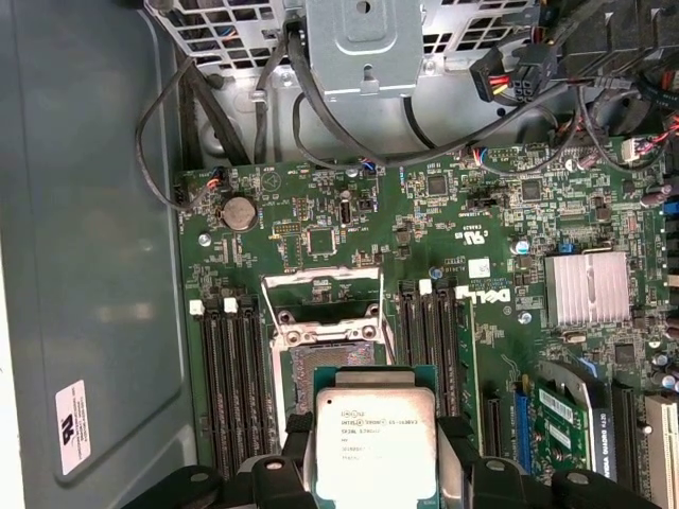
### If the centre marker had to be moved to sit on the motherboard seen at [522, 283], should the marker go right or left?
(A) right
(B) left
A

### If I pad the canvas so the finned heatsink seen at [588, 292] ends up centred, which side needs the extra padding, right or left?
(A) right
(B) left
A

